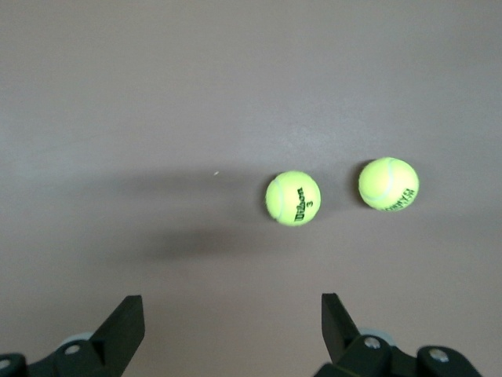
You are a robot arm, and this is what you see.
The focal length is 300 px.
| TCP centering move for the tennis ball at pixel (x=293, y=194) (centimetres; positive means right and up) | [6.0, 3.2] |
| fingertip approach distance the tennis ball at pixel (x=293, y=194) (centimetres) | 19.6 |
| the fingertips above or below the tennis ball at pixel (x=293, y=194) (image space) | below |
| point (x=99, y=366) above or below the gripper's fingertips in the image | below |
